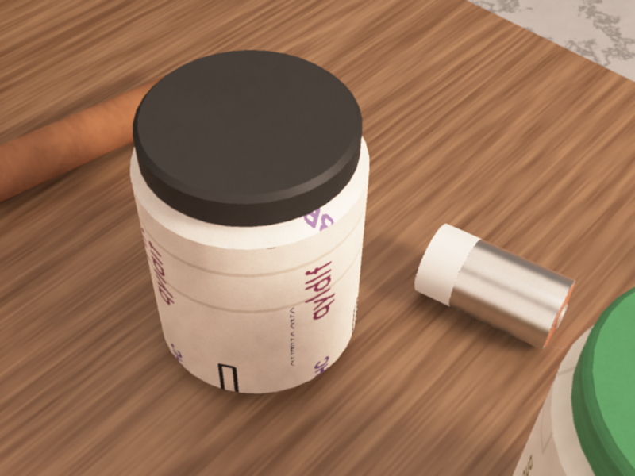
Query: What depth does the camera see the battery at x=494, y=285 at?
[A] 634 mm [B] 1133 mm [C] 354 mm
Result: [C]
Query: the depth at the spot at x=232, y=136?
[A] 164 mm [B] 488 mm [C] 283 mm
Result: [C]
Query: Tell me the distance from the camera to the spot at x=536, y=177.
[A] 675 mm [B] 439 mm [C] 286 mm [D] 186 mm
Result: [B]
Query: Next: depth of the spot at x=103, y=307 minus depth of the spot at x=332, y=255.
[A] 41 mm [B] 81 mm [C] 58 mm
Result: [B]
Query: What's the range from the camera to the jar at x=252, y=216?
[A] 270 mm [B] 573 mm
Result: [A]
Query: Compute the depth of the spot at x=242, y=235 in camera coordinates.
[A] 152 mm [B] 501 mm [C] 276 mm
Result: [C]
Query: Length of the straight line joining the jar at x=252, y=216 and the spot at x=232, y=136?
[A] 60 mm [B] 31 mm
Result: [B]
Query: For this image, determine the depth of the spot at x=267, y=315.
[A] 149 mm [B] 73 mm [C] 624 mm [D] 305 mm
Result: [D]
